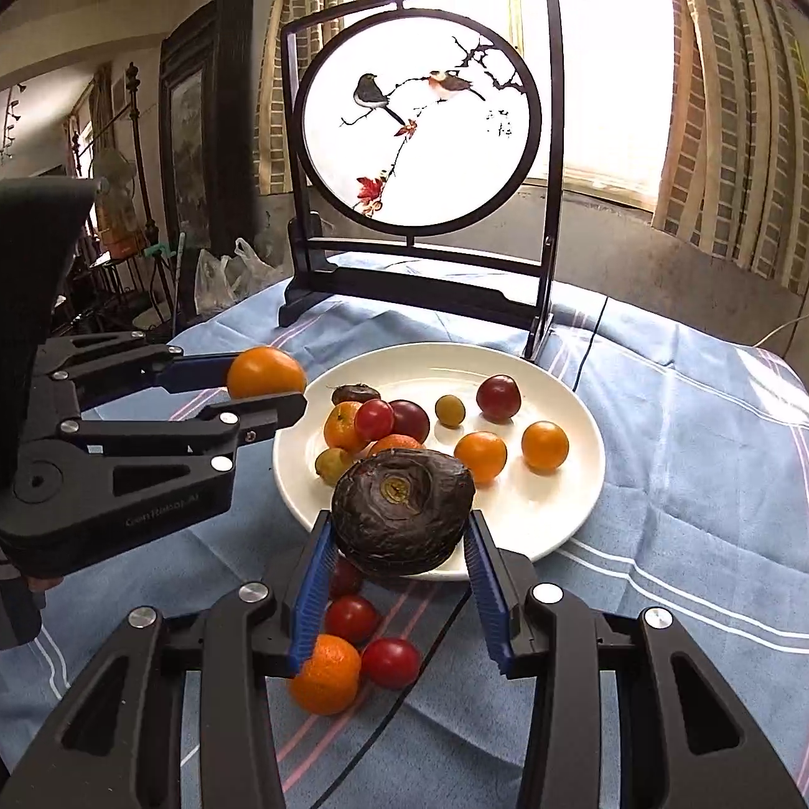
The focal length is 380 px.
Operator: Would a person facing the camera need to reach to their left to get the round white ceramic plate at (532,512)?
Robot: yes
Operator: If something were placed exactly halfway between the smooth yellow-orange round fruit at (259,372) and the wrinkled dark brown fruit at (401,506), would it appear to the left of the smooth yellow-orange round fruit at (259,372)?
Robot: no
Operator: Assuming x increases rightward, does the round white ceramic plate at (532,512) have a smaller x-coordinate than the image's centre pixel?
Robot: no
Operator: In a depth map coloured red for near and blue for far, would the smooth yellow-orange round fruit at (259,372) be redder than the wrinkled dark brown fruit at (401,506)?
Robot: no
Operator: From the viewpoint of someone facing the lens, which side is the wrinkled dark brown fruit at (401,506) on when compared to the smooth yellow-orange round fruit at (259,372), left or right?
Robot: left
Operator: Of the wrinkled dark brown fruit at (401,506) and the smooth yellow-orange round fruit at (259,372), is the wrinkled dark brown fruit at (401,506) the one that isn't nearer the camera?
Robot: no
